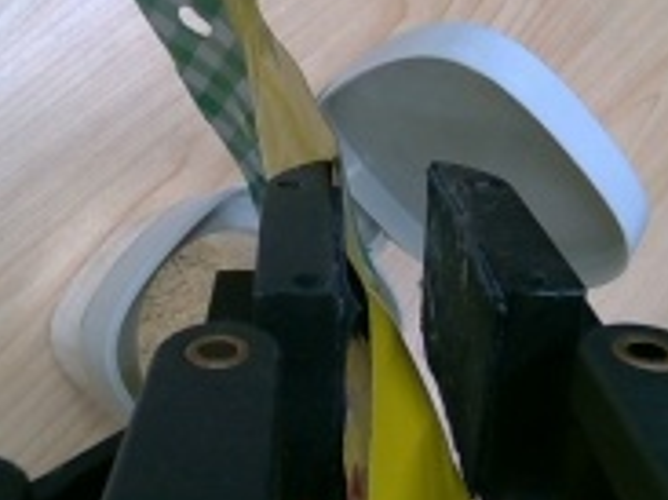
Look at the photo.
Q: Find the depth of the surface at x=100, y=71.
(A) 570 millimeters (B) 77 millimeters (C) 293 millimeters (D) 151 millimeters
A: C
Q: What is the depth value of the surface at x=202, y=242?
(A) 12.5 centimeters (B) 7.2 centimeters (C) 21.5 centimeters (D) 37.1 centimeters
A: C
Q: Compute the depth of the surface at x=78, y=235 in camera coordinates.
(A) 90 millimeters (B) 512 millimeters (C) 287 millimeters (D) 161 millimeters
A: C
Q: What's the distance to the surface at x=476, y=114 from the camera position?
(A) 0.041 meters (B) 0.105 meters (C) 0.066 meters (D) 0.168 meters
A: D
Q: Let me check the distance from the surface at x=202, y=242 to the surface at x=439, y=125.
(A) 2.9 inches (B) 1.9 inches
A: A
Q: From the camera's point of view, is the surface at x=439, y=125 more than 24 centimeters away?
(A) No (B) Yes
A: A
